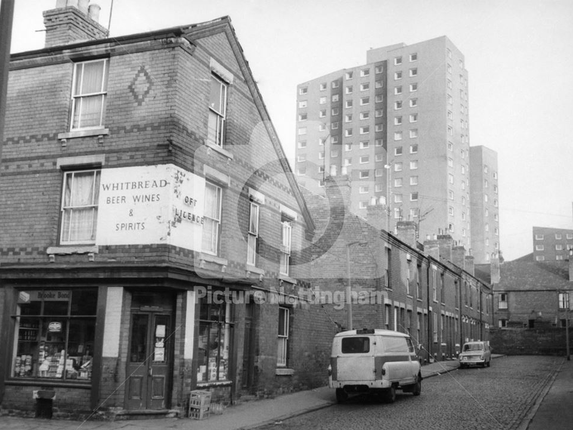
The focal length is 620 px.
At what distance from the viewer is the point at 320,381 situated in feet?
78.9

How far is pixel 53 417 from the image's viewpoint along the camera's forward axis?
577 inches

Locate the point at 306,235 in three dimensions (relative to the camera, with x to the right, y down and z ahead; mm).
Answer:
(782, 805, 23729)

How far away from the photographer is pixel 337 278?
30717 millimetres

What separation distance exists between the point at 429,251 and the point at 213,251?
2915 cm

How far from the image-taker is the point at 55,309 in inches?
617

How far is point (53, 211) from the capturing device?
52.7 ft

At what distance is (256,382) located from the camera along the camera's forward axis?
19070 millimetres

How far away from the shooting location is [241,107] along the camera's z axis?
62.7ft

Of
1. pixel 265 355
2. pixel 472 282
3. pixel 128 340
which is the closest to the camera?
pixel 128 340

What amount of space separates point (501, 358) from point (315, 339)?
1381 inches

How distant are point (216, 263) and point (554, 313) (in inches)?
2359

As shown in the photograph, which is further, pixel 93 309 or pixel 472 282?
pixel 472 282

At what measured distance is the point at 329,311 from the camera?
31.2m

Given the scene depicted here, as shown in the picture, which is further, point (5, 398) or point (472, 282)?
point (472, 282)

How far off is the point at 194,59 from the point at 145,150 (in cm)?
294

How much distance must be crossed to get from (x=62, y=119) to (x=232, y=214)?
5.32 metres

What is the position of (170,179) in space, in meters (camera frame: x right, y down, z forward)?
(-2.87, -0.87, 15.24)

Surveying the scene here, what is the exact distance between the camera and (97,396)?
14360 mm

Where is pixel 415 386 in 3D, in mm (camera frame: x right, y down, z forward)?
(4437, 5869, 21078)

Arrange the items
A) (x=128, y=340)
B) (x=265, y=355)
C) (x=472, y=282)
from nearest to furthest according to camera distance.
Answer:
(x=128, y=340) < (x=265, y=355) < (x=472, y=282)

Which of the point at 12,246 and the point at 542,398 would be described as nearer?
the point at 12,246

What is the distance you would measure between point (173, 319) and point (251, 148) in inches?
253
